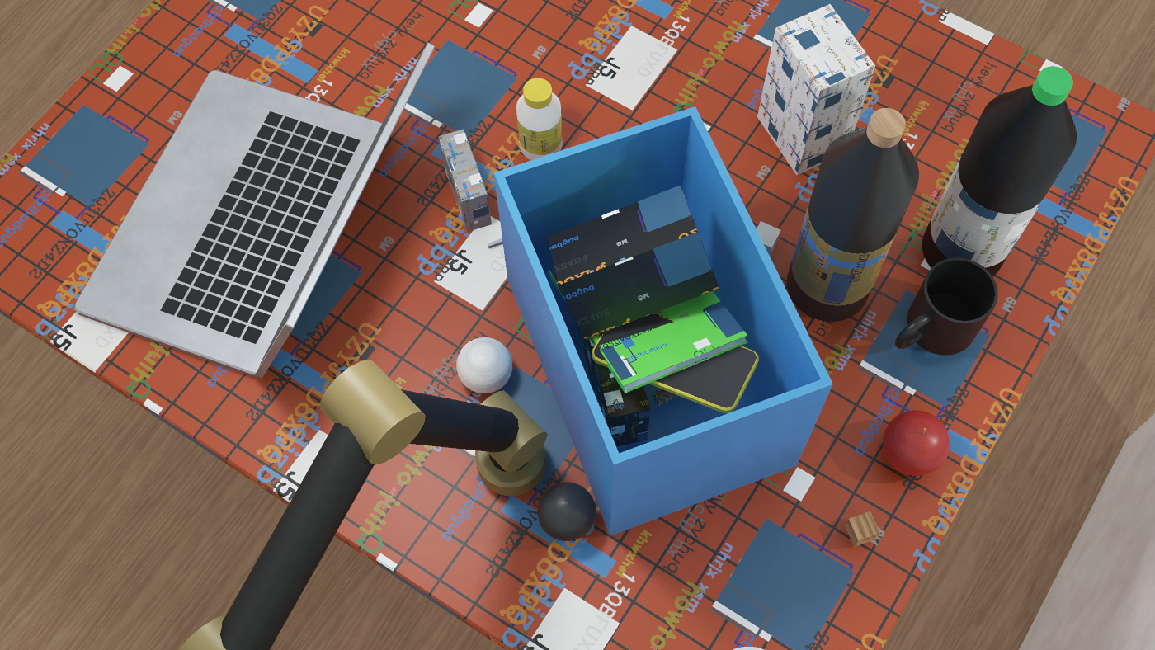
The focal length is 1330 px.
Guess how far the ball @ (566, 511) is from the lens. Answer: 126 centimeters
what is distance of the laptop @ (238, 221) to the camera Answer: 144 centimeters
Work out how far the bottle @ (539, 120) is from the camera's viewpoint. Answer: 141 centimeters
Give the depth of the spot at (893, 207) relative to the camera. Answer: 118 centimeters
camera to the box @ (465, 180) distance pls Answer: 139 centimeters
